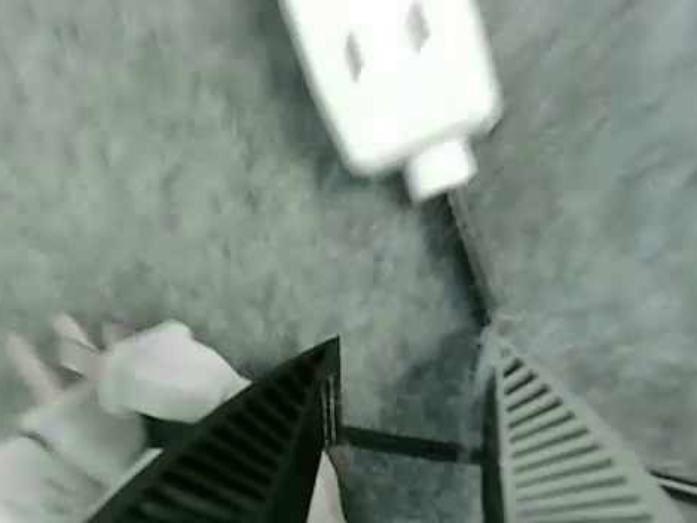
| nearer item, the white outlet block @ (x=376, y=33) vs the surface at (x=342, y=491) | the white outlet block @ (x=376, y=33) |
| the surface at (x=595, y=205)-the surface at (x=211, y=274) closer to camera | the surface at (x=595, y=205) |
| lens-to-white two-prong plug @ (x=143, y=369) distance | 13.0 centimeters |
| the white two-prong plug @ (x=143, y=369) to the white outlet block @ (x=376, y=33) straight line | 7.6 centimeters |
| the surface at (x=437, y=5) depth | 11.2 centimeters |
| depth to the surface at (x=43, y=76) | 15.3 centimeters |
